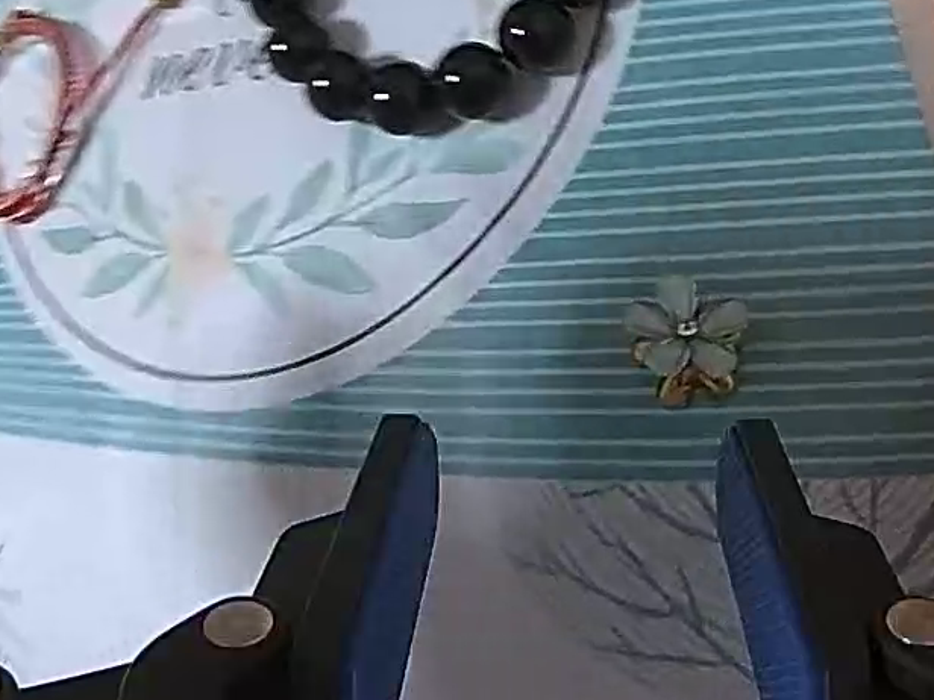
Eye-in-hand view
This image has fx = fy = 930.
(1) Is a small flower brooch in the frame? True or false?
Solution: true
